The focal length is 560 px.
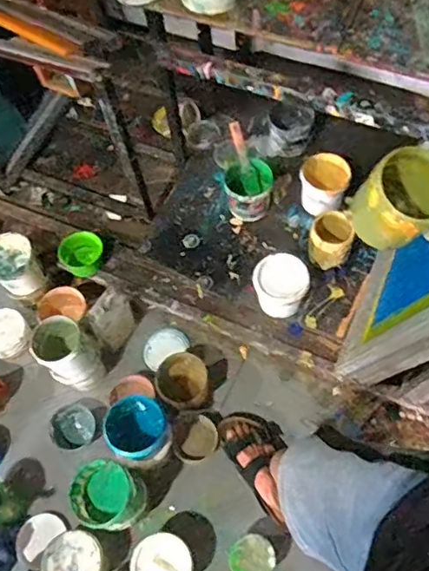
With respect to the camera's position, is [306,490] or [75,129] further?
[75,129]

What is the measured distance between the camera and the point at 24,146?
61.81 inches

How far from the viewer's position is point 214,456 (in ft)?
4.40

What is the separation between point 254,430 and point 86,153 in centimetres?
95.5

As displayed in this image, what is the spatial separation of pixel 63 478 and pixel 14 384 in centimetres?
27.0

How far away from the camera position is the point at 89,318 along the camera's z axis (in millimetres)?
1470

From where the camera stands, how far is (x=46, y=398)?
1.47 meters

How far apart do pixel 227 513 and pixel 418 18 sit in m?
1.09

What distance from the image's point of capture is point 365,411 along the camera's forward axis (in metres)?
1.38

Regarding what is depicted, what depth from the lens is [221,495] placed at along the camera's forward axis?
132.0 centimetres

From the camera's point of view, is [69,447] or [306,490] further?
[69,447]

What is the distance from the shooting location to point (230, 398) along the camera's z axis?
1430 mm

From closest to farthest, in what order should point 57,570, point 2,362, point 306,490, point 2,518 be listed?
point 306,490 → point 57,570 → point 2,518 → point 2,362

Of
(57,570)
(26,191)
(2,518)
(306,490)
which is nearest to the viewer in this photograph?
(306,490)

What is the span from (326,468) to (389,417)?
75.4 cm

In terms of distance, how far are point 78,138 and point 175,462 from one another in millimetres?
981

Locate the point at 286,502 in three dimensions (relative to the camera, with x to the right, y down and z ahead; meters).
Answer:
(0.098, 0.296, 0.764)

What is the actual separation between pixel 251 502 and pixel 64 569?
428 millimetres

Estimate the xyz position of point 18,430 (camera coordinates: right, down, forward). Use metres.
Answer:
(-0.494, 0.367, 1.418)

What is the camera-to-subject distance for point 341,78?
37.01 inches

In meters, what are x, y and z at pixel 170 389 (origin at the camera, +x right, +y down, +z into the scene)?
(-0.107, 0.255, 1.370)

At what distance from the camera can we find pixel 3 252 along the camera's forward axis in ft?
4.98

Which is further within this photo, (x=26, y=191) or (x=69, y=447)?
(x=26, y=191)
